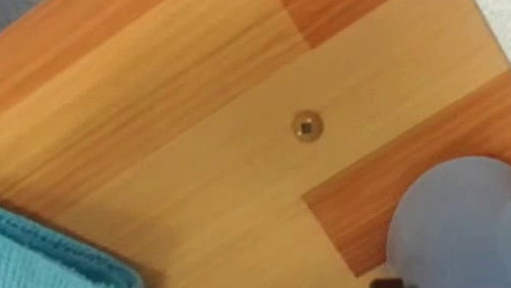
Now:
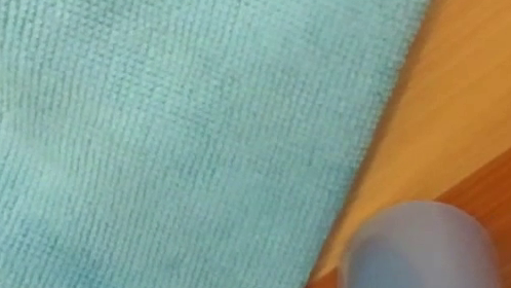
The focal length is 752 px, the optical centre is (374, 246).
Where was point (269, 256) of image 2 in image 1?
out of view
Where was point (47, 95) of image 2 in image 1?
out of view
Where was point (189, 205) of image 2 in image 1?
out of view
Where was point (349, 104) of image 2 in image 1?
out of view
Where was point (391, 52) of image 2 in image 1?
out of view
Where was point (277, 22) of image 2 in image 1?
out of view
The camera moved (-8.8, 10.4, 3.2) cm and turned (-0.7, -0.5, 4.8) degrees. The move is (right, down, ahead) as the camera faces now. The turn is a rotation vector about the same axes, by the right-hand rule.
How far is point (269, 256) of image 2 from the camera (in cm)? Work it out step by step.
In image 1: out of view, so can't triangulate
Estimated depth ≈ 21.6 cm
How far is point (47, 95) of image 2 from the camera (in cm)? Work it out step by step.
In image 1: out of view, so can't triangulate
Estimated depth ≈ 20.0 cm
